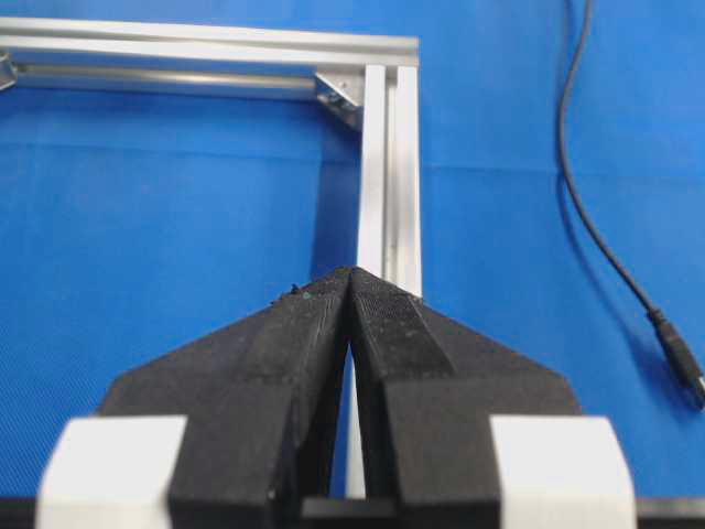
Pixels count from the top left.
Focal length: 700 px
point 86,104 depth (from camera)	16.6 in
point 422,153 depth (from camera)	16.2 in
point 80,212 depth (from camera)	14.7 in
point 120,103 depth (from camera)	16.7 in
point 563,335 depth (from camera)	13.4 in
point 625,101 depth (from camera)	17.6 in
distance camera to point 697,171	16.2 in
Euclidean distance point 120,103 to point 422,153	7.3 in
